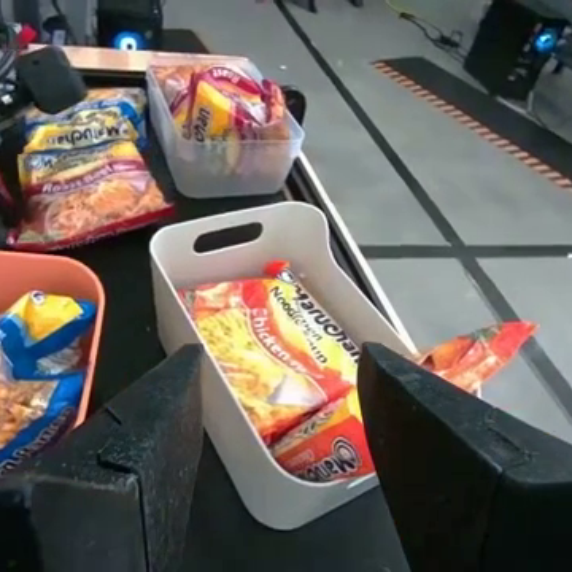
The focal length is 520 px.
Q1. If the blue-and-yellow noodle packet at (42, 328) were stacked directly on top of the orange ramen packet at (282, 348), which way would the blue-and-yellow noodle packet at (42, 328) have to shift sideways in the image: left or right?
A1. Right

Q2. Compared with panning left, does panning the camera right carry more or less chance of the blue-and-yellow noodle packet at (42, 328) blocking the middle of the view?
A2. Less

